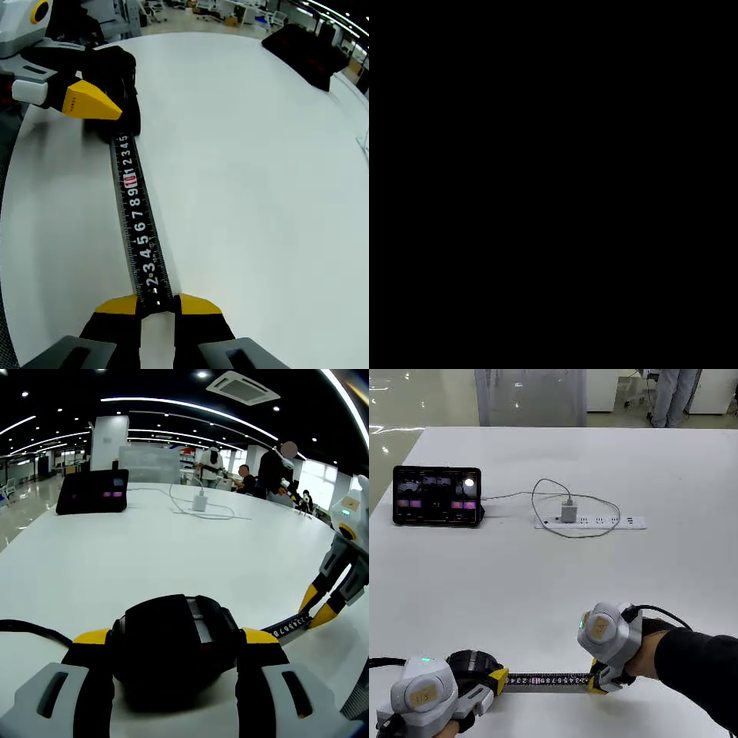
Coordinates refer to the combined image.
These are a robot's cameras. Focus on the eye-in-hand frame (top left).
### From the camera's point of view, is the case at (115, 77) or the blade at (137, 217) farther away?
the case

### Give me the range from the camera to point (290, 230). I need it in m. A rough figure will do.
0.15 m

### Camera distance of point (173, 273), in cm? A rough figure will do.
13 cm

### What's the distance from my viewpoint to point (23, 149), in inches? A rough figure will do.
7 in

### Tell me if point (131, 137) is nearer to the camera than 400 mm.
yes

